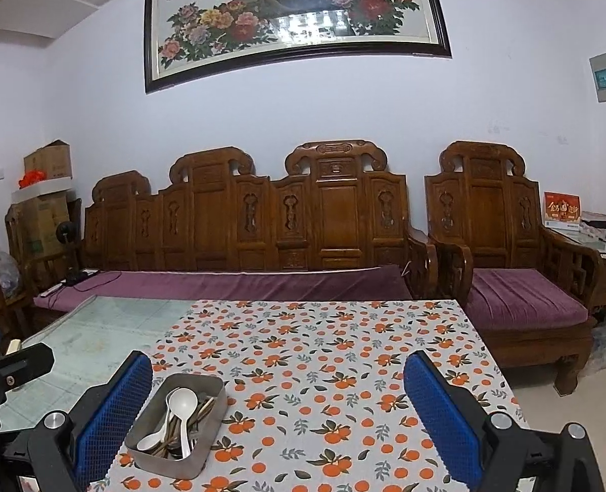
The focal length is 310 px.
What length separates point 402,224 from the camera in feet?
4.976

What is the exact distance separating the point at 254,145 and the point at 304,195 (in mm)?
397

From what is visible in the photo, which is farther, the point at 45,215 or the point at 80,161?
the point at 80,161

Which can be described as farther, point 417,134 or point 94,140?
point 94,140

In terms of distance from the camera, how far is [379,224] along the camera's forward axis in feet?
5.038

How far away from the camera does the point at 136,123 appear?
1.718m

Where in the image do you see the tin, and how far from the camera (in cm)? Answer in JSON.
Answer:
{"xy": [179, 463], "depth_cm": 33.4}

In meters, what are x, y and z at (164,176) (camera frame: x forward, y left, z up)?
(1.771, 0.851, 0.449)

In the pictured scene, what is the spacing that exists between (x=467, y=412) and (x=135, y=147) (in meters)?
2.152

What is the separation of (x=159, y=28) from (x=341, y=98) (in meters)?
1.291

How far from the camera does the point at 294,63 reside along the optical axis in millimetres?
1504

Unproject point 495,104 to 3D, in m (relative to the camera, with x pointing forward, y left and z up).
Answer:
(1.359, -1.079, 0.800)

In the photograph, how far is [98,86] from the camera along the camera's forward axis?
66.26 inches

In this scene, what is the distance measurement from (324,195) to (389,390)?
3.867ft

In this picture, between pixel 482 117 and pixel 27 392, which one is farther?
pixel 482 117

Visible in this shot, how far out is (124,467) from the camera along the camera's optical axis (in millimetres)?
345

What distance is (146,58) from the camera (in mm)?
1582

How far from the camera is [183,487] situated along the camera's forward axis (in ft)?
1.084
